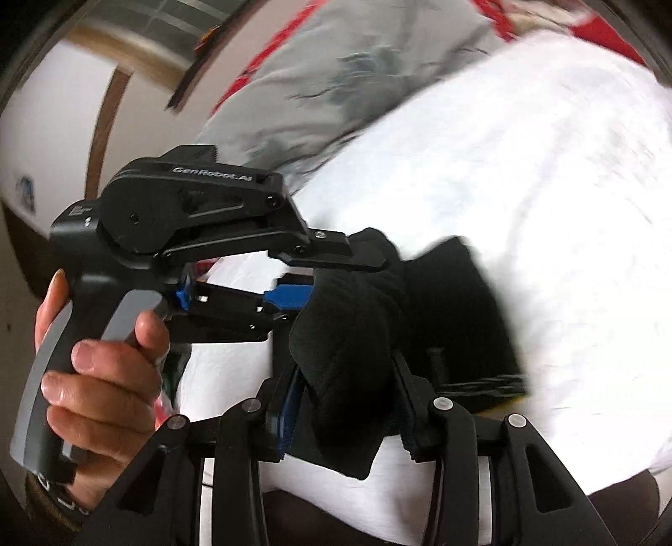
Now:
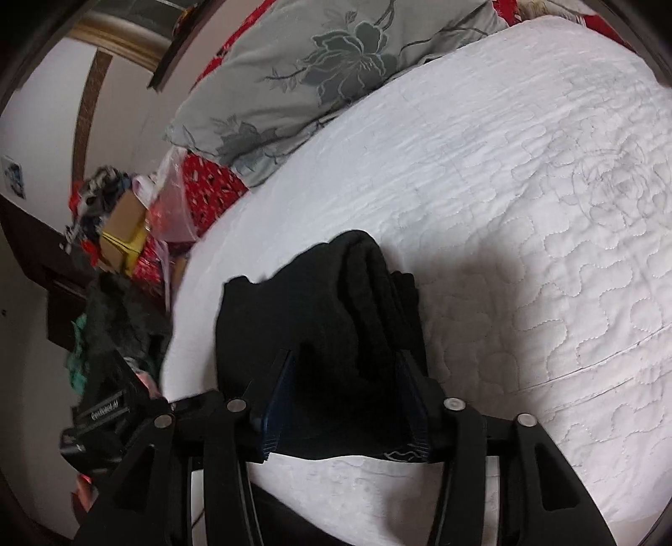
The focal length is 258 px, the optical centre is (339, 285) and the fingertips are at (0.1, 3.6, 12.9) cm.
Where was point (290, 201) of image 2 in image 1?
[325, 208]
